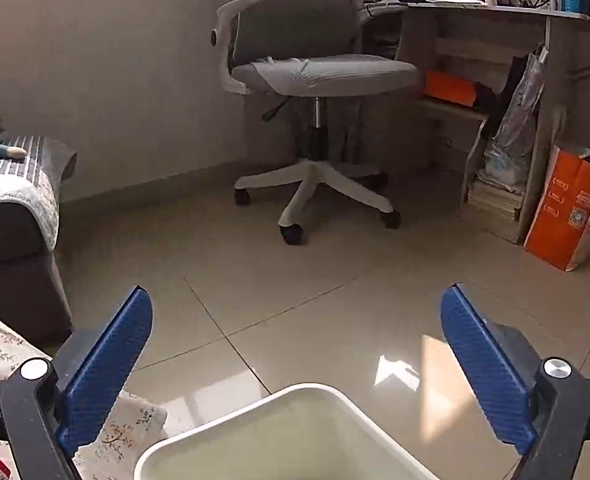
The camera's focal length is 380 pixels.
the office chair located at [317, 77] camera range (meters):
0.854
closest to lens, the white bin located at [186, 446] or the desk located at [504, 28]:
white bin
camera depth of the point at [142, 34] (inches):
42.6
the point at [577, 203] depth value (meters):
0.845
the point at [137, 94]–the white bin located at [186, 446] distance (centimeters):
117.9
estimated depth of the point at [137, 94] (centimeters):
117.4
